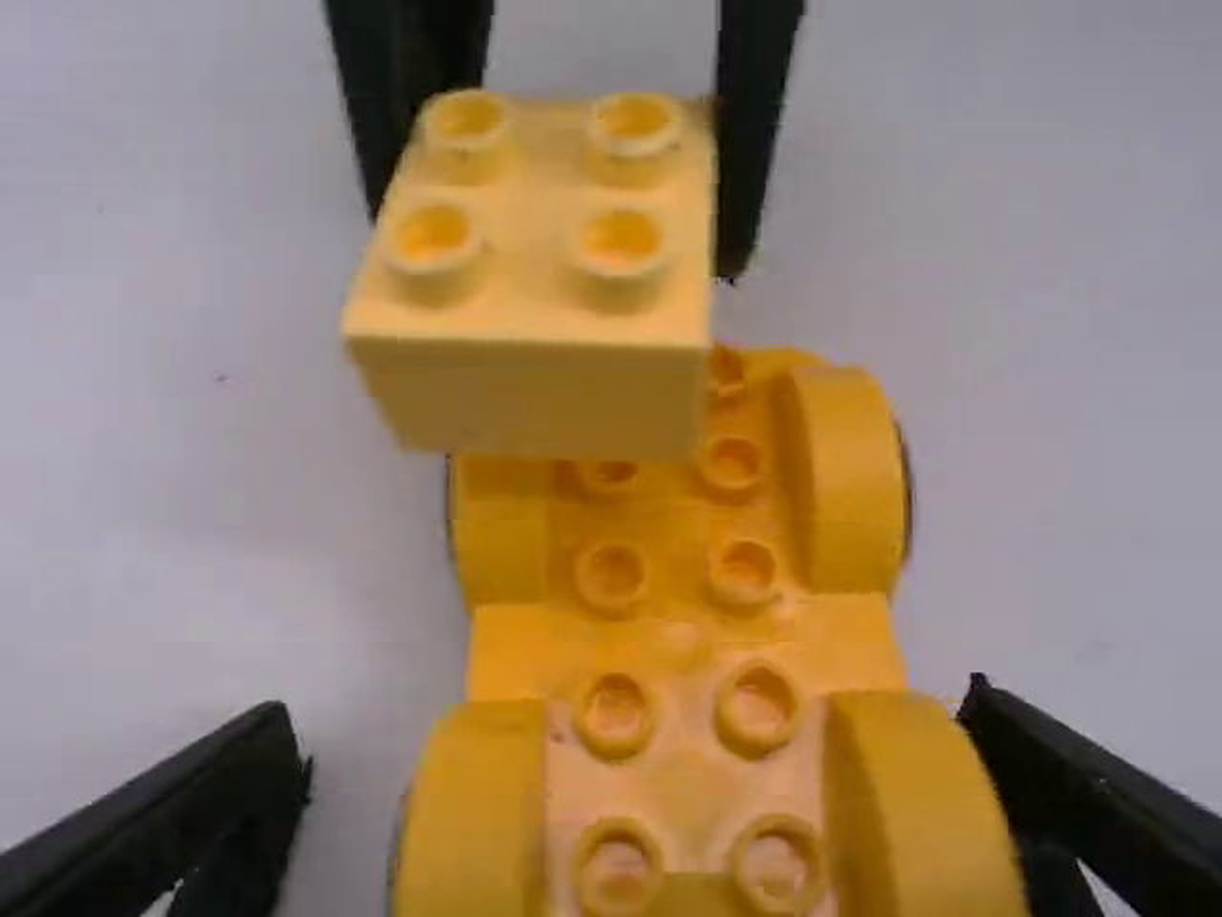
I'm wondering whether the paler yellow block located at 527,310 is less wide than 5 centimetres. yep
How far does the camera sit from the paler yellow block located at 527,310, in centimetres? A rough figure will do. Approximately 6 centimetres.
